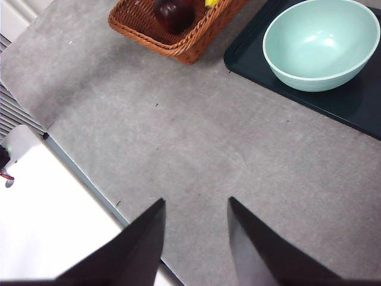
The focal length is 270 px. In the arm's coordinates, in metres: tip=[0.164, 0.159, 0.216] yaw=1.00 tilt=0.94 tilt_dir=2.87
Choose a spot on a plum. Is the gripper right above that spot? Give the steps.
Plum: at (173, 13)
Where the gripper would land: (264, 257)
Gap right in the image: about -0.092 m
Gap up in the image: about 0.353 m
Image right, in the arm's axes = (cos(yaw), sin(yaw)) = (cos(1.00), sin(1.00)) = (0.540, 0.841)
Image up, in the arm's axes = (-sin(yaw), cos(yaw)) = (-0.841, 0.540)
Move = gap right * image right + gap up * image up = -0.092 * (0.540, 0.841) + 0.353 * (-0.841, 0.540) = (-0.347, 0.113) m
Target = tip + move = (0.164, 0.159) + (-0.347, 0.113) = (-0.183, 0.272) m
Length of the move = sqrt((-0.347)^2 + 0.113^2) = 0.365 m
Lined up (within 0.02 m)? 0.365 >= 0.02, so no
